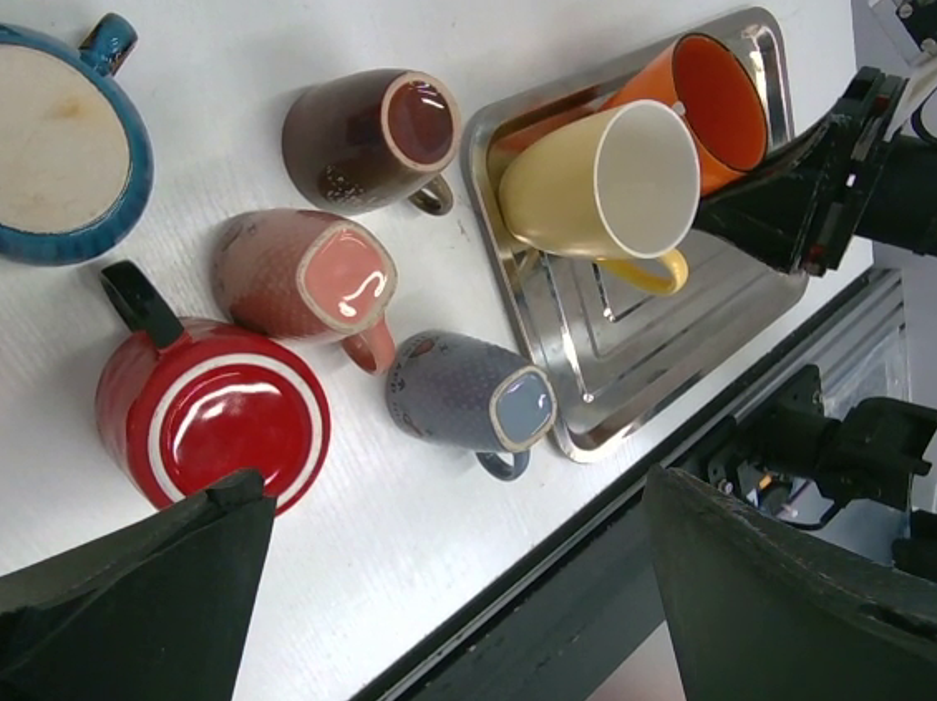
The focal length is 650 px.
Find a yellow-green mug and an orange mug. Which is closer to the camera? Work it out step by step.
Yellow-green mug: at (591, 171), depth: about 32.7 cm
Orange mug: at (699, 77), depth: about 39.3 cm
Depths: 32.7 < 39.3
Closer to the camera: yellow-green mug
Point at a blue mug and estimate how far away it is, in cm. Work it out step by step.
Location: (38, 140)
Endpoints: (41, 33), (41, 264)
Apparent span = 264 - 33 = 231 px
True span: about 7.9 cm
Depth = focal length * true span / apparent span = 650 * 7.9 / 231 = 22.2 cm
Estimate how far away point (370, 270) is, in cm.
27.9
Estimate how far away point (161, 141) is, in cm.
30.3
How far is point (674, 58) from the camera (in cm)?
37.7
